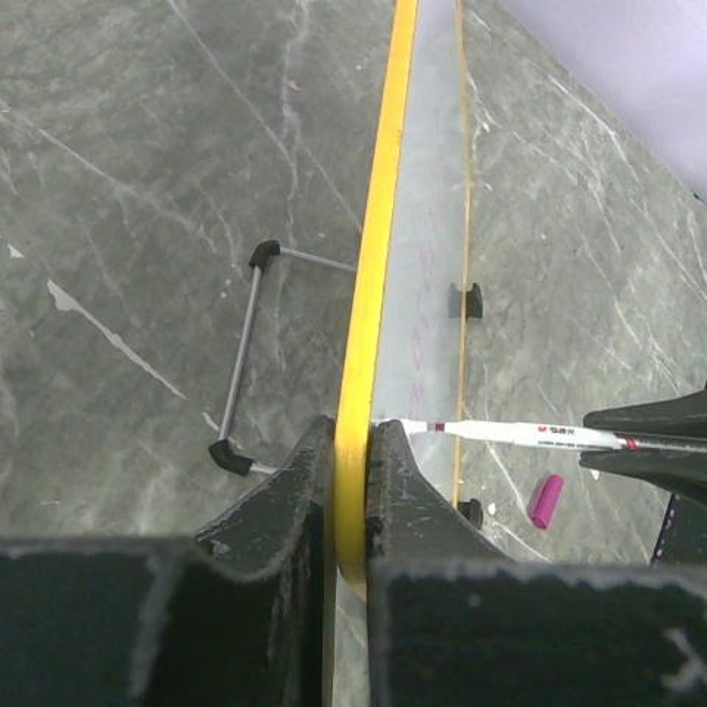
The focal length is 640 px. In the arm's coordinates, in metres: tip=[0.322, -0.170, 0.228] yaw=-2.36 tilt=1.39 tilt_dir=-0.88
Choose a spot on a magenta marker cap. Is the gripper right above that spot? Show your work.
Magenta marker cap: at (547, 494)
Spot straight below the gripper: (186, 569)
Offset right in the picture ≈ 0.242 m
Offset up in the picture ≈ 0.070 m
Picture right, in the arm's axes = (cos(yaw), sin(yaw)) = (cos(-2.36), sin(-2.36)) = (-0.710, -0.704)
Picture up, in the arm's axes = (-sin(yaw), cos(yaw)) = (0.704, -0.710)
Move = offset right · picture right + offset up · picture up = 0.242 · (-0.710, -0.704) + 0.070 · (0.704, -0.710) = (-0.123, -0.220) m
New position = tip + move = (0.322, -0.170) + (-0.123, -0.220) = (0.199, -0.390) m
Length of the move = √((-0.123)² + (-0.220)²) = 0.252 m
Lined up (within 0.02 m)? 0.252 ≥ 0.02, so no
